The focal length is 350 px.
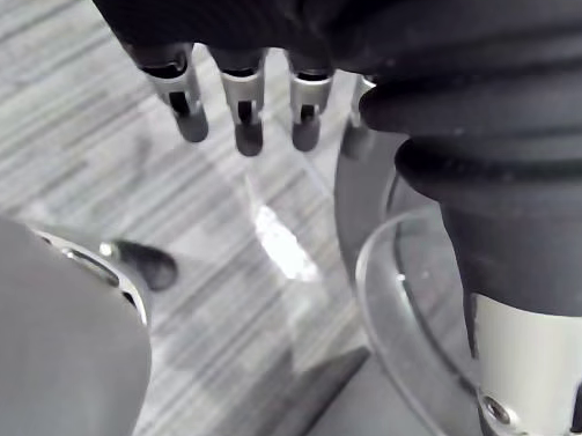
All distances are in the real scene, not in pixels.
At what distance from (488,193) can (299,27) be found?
53 millimetres

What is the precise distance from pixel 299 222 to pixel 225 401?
0.333 m

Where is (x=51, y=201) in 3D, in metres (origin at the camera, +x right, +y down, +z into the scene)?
(-0.357, -0.024, 0.510)

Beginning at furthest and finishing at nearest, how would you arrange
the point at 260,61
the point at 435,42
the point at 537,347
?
the point at 260,61, the point at 537,347, the point at 435,42

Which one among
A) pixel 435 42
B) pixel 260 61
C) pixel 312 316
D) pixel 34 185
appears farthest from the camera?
pixel 312 316

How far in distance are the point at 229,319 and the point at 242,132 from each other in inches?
17.10

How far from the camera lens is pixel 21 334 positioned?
0.157 meters

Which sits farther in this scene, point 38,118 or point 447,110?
point 38,118

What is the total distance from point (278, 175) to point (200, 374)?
37.0 centimetres

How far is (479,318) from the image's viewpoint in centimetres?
9.2

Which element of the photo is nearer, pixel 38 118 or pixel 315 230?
pixel 38 118

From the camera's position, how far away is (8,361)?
0.470ft

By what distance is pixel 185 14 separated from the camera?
8.4 centimetres

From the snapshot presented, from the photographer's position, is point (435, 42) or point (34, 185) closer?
point (435, 42)

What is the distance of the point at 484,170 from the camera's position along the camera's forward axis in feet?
0.214

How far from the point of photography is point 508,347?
8.9 cm

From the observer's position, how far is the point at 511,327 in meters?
0.084

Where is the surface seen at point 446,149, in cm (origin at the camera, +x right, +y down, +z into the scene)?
(2.9, -1.3, 6.8)

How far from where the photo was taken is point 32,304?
0.176 meters

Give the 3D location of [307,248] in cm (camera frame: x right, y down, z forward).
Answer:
(3.0, 5.8, 67.1)

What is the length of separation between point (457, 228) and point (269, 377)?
61.4 cm

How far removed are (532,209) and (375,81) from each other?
0.037m

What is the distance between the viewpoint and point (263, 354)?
0.617m
